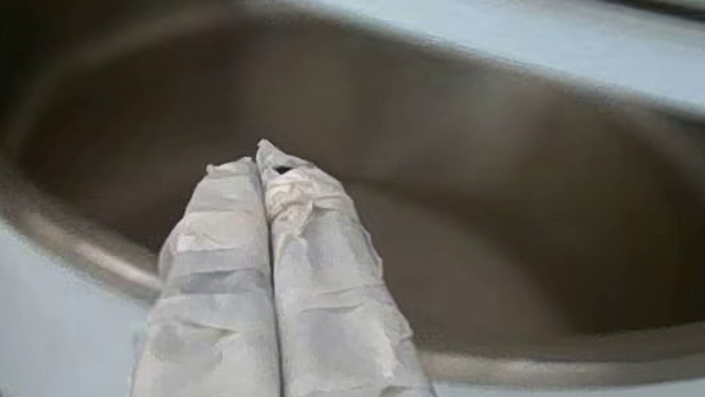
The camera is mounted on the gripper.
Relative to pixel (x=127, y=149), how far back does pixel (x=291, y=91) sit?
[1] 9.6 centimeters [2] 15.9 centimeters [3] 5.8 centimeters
3
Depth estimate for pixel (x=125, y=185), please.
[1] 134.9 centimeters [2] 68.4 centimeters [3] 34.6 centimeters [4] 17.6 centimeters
3
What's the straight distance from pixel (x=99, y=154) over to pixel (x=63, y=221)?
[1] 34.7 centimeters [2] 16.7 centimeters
2
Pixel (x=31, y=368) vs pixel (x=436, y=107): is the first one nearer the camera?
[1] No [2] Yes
2
